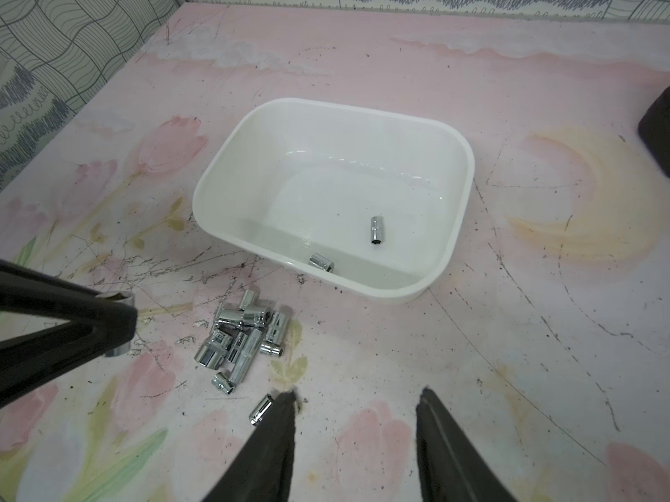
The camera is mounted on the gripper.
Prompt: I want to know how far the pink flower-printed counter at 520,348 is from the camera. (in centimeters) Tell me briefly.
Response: Measured from the camera, the pink flower-printed counter at 520,348 is 22.2 cm away.

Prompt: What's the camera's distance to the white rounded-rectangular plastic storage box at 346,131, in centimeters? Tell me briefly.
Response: Measured from the camera, the white rounded-rectangular plastic storage box at 346,131 is 30.3 cm away.

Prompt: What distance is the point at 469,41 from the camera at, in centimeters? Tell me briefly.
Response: Relative to the camera, the point at 469,41 sits at a depth of 38.3 cm.

